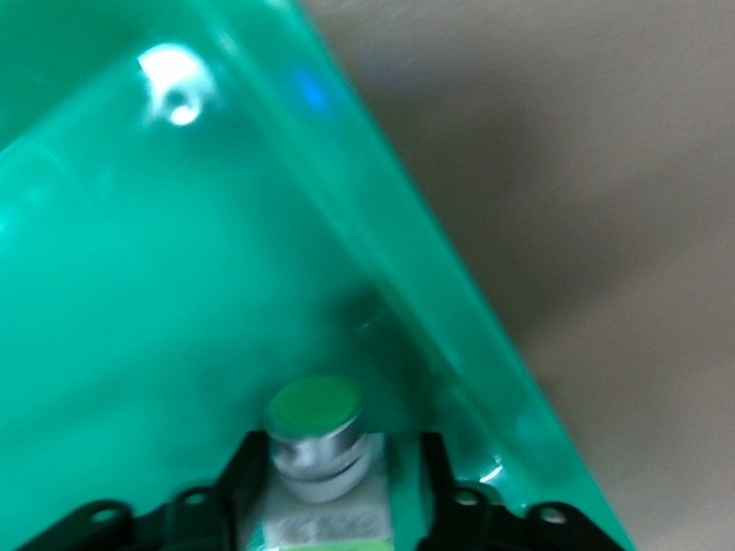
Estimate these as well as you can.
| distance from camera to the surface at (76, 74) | 4 inches |
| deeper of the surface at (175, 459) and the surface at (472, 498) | the surface at (175, 459) |
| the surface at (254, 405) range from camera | 6 inches |
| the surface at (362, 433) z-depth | 5 inches |
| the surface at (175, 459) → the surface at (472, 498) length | 4 inches |
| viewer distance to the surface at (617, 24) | 4 inches |
